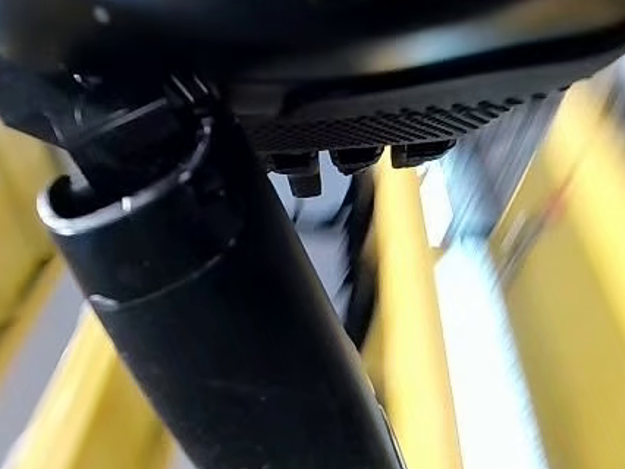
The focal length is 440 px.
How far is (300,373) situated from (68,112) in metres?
0.048

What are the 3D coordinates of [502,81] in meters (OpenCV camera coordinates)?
(0.025, -0.020, 0.060)

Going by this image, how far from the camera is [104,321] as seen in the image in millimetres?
63

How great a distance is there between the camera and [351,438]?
74mm

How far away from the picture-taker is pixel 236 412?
0.067m

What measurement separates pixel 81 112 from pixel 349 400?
59mm

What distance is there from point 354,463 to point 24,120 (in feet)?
0.239

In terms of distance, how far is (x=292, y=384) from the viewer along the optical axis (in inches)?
2.67

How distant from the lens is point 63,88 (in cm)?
5.5

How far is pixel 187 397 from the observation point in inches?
2.57

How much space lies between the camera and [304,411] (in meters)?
0.070

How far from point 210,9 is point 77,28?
0.049 ft

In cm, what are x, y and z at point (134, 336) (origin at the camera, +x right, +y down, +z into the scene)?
(-2.5, 1.4, 6.1)

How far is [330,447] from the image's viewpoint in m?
0.073

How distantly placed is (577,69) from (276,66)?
0.122 feet

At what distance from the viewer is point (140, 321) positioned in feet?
0.197

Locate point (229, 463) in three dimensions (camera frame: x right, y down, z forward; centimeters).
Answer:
(-1.4, 3.8, 7.1)
